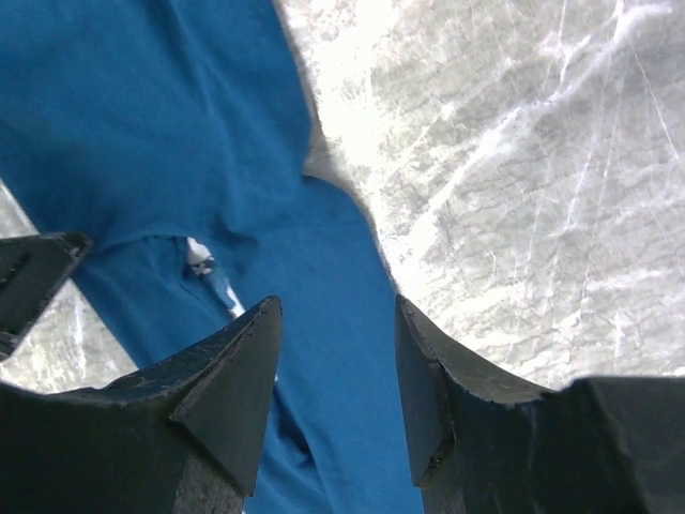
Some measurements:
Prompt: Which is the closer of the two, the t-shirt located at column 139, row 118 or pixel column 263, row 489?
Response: the t-shirt located at column 139, row 118

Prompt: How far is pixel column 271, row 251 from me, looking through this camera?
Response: 26.4 cm

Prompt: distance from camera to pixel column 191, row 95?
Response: 23.8 cm

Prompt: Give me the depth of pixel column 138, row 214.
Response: 26.9 cm

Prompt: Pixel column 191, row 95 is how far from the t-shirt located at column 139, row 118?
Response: 3.9 cm

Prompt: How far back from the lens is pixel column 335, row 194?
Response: 24.5 cm

